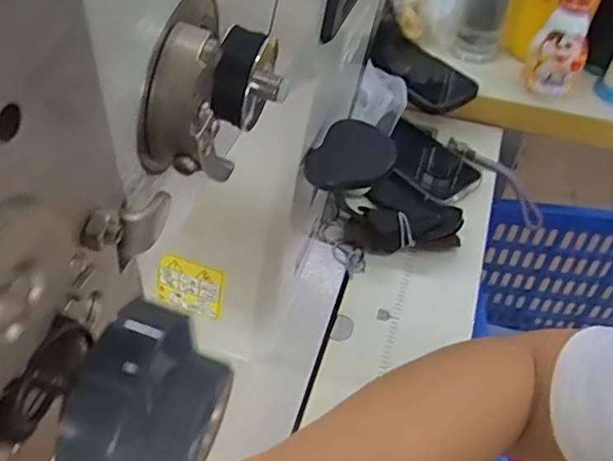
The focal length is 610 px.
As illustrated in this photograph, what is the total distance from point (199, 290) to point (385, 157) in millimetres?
168

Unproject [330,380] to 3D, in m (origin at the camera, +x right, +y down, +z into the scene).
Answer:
(0.020, 0.120, 0.489)

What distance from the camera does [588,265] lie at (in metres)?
0.921

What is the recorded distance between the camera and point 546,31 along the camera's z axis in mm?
653

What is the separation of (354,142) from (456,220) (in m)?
0.245

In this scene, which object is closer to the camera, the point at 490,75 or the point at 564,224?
the point at 490,75

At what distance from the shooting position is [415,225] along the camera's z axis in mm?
564

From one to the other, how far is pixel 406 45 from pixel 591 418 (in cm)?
55.2

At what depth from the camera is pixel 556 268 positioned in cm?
93.4

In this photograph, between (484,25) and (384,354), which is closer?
(384,354)

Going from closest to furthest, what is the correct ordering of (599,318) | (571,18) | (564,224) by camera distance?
(571,18)
(564,224)
(599,318)

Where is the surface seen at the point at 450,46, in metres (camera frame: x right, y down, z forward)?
(0.178, -0.227, 0.750)

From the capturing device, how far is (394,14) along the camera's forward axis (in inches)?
29.04

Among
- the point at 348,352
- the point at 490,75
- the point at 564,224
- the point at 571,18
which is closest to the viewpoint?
the point at 348,352

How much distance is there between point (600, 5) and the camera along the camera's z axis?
67.7 cm

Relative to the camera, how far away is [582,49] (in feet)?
2.071

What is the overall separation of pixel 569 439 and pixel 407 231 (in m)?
0.279

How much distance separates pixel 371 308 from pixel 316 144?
216 mm

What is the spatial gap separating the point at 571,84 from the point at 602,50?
8.3 cm

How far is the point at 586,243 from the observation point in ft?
2.915

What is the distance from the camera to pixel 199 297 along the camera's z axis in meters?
0.437

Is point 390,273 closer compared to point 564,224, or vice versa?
point 390,273

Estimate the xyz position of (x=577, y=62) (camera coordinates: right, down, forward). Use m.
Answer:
(0.293, -0.181, 0.656)
